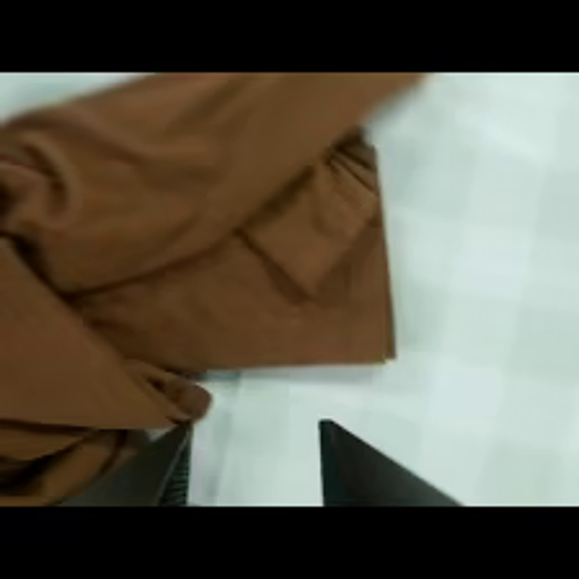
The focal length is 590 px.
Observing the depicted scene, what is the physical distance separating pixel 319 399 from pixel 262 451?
47 millimetres

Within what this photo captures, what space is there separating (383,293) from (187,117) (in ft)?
0.49

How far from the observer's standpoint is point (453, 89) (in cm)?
34.9

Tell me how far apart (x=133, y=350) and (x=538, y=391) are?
0.24m

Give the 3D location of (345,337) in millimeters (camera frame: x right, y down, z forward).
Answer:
(55, 9, 348)

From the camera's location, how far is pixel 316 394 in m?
0.36

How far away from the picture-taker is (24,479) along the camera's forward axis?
33.4cm

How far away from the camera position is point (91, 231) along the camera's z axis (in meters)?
0.33

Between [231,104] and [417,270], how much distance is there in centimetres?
14.4

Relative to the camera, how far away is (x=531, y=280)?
347mm

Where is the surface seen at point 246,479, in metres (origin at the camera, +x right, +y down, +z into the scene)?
(-0.003, 0.096, 0.361)

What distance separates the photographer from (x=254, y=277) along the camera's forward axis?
35.0 cm

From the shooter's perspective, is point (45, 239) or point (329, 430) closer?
point (329, 430)

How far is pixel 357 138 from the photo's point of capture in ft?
1.15

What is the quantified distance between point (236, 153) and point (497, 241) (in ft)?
0.53

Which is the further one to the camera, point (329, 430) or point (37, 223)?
point (37, 223)

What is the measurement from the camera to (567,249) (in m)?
0.34

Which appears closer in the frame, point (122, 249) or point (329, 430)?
point (329, 430)

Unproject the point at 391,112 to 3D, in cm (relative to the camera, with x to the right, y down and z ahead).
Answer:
(8.2, -12.3, 34.9)

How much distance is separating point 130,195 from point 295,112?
105 mm

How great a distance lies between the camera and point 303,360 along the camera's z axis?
13.78 inches
